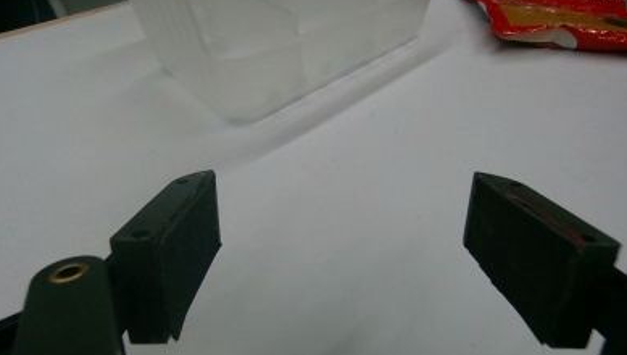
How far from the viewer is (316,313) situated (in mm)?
151

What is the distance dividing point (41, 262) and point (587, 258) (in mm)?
212

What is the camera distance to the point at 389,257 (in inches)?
6.70

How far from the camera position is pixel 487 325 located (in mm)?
149

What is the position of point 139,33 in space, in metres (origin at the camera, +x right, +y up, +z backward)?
(-0.172, 0.142, -0.336)

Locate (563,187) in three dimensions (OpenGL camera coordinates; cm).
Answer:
(14.4, -0.6, -20.3)

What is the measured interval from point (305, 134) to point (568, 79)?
8.78 inches

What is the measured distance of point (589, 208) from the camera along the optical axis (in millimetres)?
193

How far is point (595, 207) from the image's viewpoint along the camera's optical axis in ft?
0.634

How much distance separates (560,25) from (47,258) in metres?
0.403

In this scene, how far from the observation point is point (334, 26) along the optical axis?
9.22 inches

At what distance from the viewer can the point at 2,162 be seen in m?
0.213

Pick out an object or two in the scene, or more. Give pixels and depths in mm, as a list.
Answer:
- container (289, 34): 226 mm

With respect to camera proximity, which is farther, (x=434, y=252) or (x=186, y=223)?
(x=434, y=252)

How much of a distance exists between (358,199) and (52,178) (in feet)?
0.597

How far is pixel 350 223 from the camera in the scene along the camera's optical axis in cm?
18.4

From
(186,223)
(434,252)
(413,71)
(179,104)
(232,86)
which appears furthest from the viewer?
(413,71)

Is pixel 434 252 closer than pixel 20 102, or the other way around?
pixel 434 252
